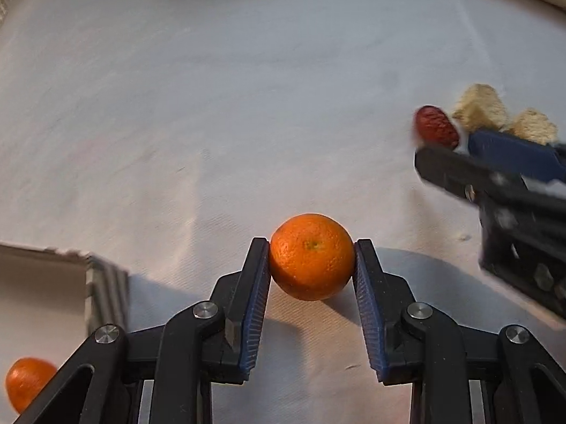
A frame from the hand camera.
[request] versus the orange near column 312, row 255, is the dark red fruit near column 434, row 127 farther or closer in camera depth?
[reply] farther
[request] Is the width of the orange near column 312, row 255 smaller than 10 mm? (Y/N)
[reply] N
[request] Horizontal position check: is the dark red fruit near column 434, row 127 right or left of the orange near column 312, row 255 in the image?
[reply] right
